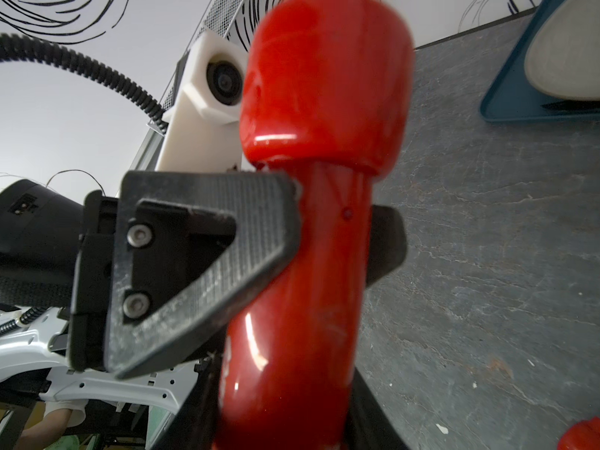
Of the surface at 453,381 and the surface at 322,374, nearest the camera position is the surface at 322,374.
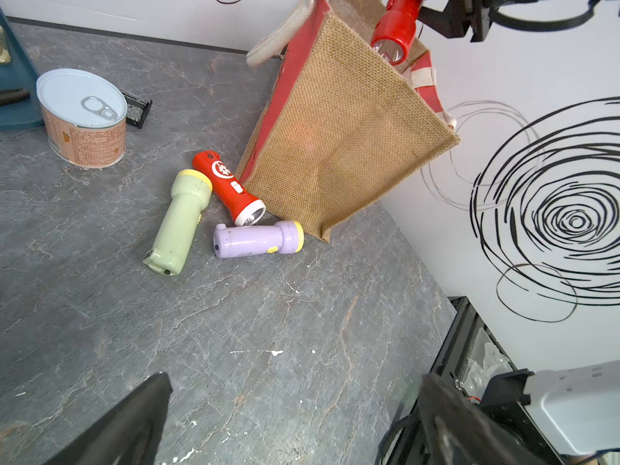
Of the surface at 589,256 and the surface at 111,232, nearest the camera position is the surface at 111,232.
